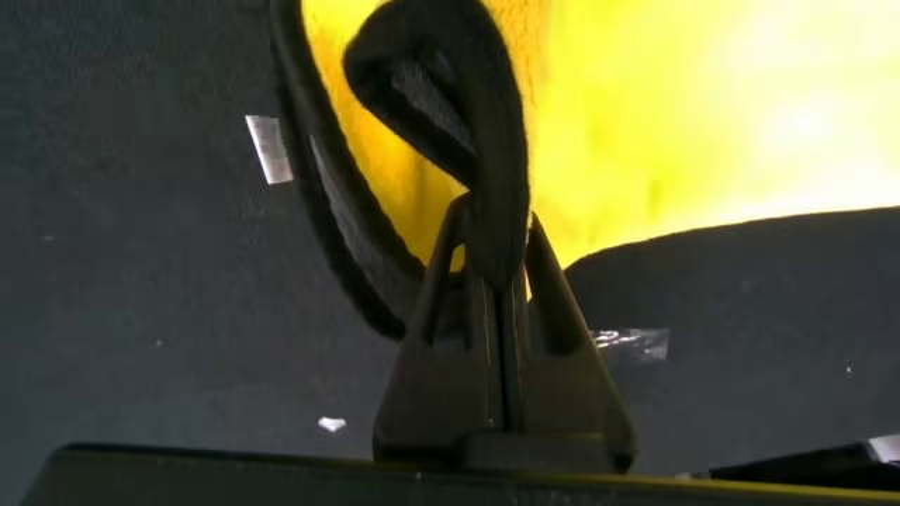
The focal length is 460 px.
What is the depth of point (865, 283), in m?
0.256
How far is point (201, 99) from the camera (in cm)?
18.3
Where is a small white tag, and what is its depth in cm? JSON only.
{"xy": [263, 125], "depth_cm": 19.0}
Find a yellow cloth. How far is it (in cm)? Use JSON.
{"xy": [713, 106], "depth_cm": 19.5}
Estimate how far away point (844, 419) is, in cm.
31.7
